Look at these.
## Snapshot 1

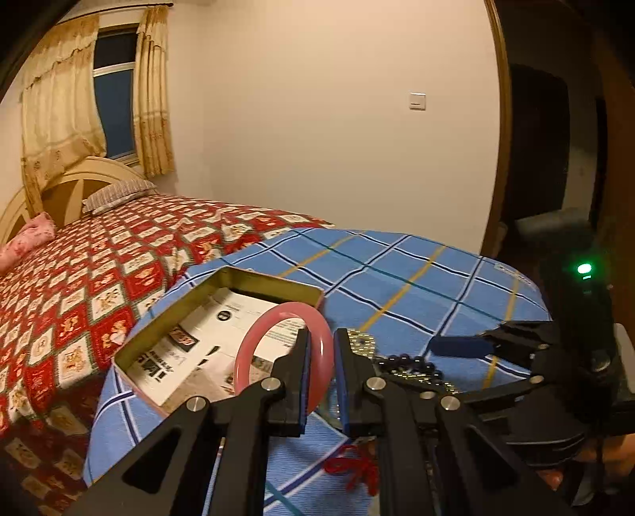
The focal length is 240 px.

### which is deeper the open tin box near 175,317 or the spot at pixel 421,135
spot at pixel 421,135

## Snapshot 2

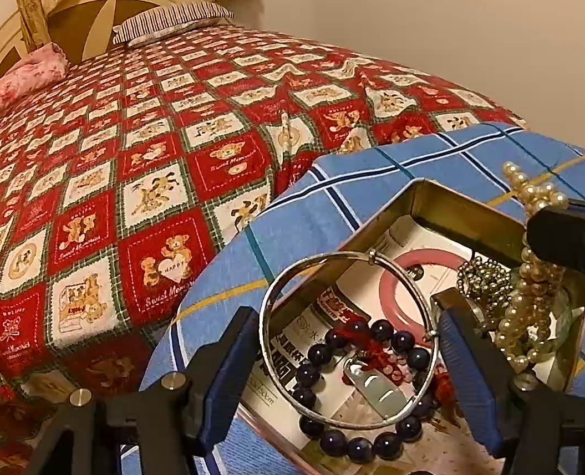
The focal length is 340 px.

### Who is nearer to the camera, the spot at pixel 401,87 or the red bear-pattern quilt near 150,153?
red bear-pattern quilt near 150,153

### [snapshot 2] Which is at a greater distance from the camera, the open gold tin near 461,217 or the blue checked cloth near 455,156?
blue checked cloth

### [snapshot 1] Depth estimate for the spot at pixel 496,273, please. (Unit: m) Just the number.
0.340

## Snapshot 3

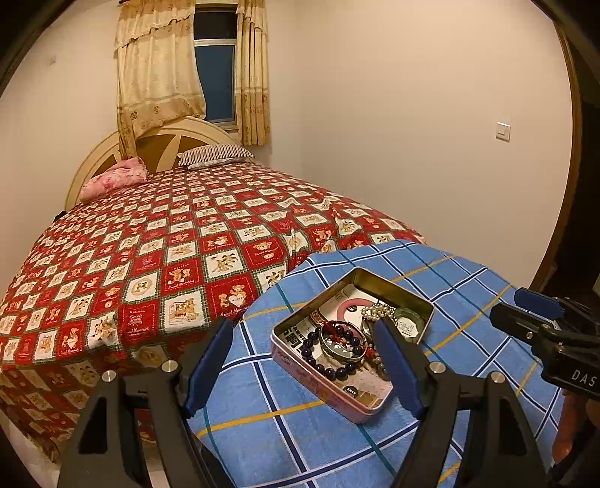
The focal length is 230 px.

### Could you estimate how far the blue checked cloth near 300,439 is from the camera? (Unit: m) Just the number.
0.179

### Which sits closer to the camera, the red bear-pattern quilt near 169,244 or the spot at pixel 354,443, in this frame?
spot at pixel 354,443

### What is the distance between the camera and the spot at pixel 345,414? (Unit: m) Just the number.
0.203

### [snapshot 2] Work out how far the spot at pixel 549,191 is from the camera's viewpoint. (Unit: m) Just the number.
0.094

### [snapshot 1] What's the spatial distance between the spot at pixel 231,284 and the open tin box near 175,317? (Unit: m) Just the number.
0.103

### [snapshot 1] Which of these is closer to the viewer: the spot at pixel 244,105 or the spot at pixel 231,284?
spot at pixel 231,284

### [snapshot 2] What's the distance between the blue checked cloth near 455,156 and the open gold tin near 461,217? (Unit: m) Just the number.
0.120

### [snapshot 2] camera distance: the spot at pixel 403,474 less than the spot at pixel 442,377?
Yes.

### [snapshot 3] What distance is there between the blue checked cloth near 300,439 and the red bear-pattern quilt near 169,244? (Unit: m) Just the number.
0.538

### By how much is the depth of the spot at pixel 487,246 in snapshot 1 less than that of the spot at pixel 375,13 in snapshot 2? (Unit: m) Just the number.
0.470

